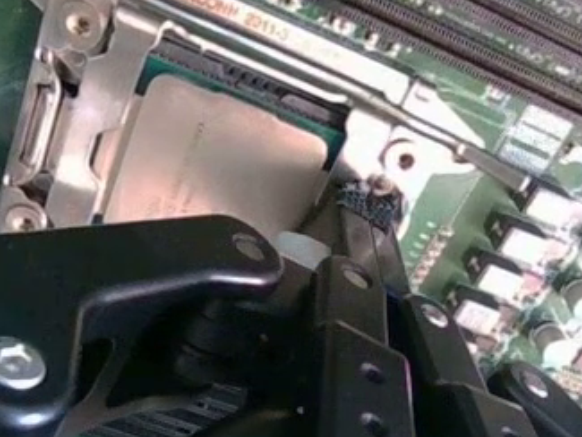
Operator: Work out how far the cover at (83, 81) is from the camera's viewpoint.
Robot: 14.2 centimetres
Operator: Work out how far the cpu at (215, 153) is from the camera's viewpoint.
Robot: 14.6 centimetres
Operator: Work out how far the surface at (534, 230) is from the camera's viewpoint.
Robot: 15.9 centimetres
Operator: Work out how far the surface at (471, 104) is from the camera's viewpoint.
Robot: 14.9 centimetres
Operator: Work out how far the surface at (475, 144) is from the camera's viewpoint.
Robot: 15.3 centimetres
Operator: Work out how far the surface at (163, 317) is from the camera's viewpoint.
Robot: 10.5 centimetres
